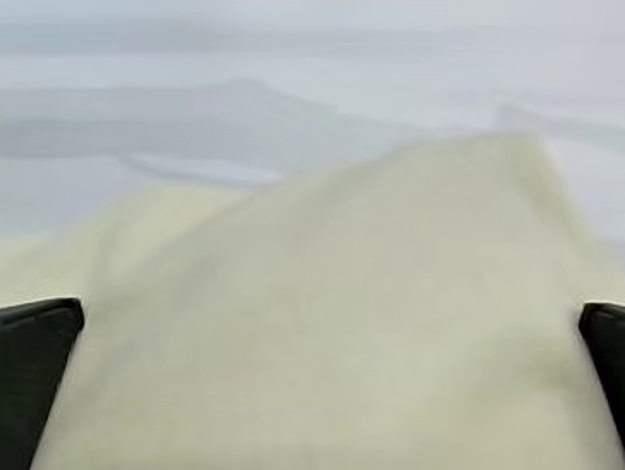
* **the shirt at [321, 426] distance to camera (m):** 0.080
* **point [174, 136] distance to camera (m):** 0.202
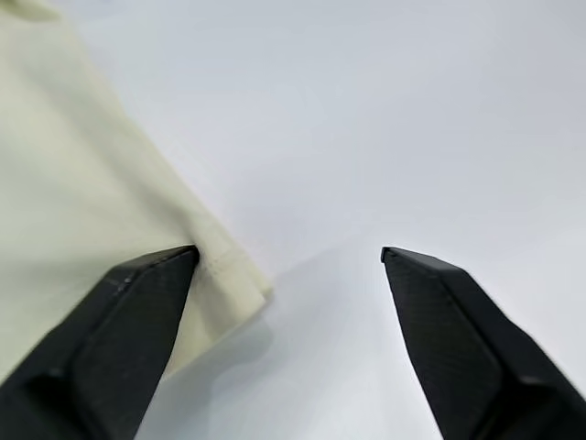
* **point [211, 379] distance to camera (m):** 0.101
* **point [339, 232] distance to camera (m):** 0.125
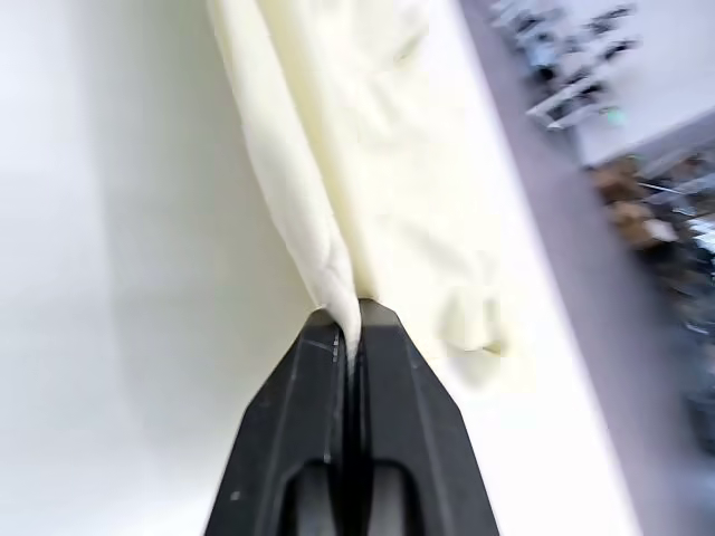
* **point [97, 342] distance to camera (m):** 0.115
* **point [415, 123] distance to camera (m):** 0.263
